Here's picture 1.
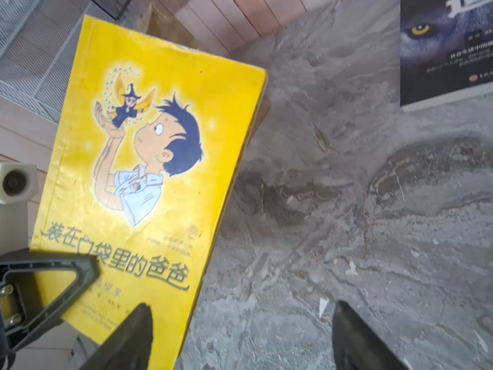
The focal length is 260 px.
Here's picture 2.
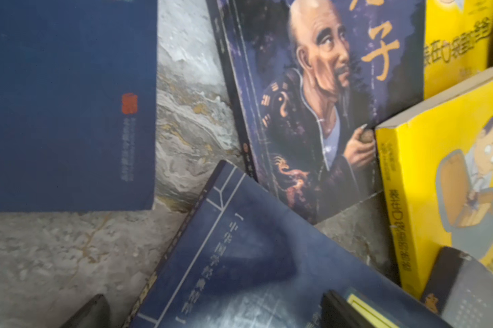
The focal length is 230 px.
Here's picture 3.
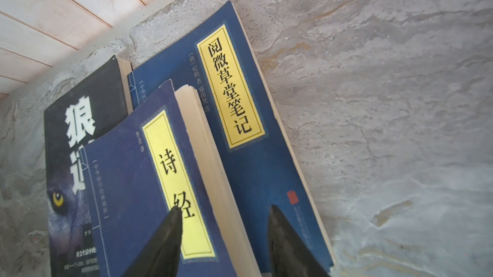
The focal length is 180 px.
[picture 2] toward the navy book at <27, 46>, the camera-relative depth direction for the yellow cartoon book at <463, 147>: closer
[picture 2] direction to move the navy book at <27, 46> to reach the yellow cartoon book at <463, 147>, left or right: right
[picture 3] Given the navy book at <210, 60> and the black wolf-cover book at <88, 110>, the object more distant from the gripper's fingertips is the black wolf-cover book.
